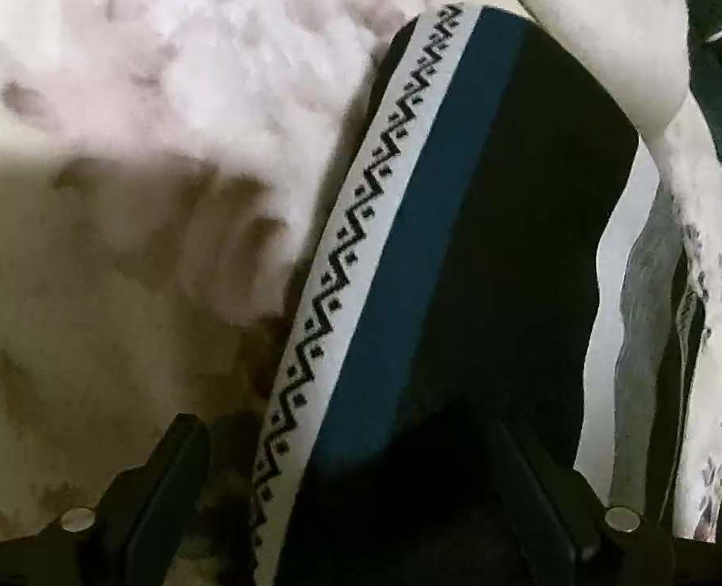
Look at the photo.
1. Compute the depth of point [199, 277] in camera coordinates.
12.4 cm.
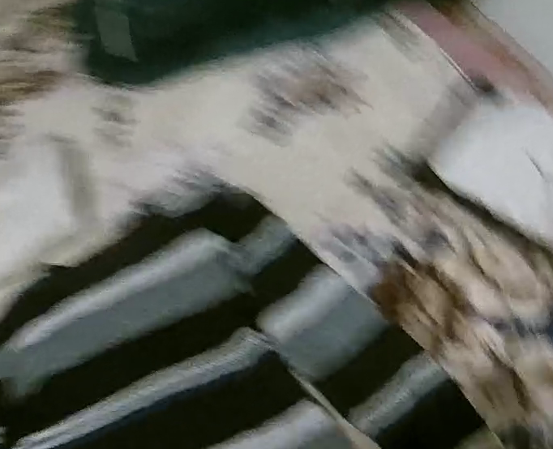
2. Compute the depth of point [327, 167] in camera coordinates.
68.1 cm.
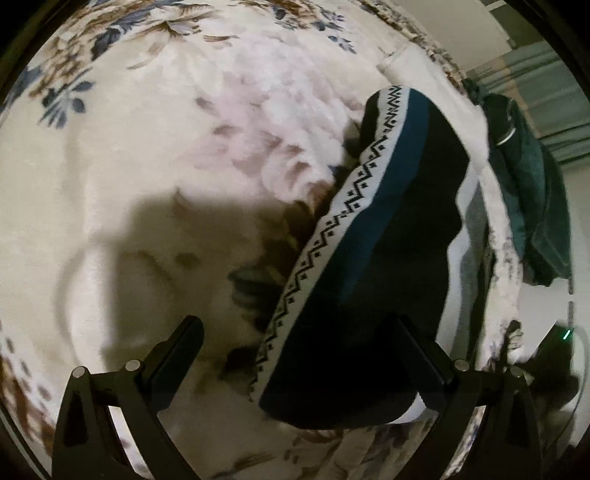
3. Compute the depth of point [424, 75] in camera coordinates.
22.2 cm.
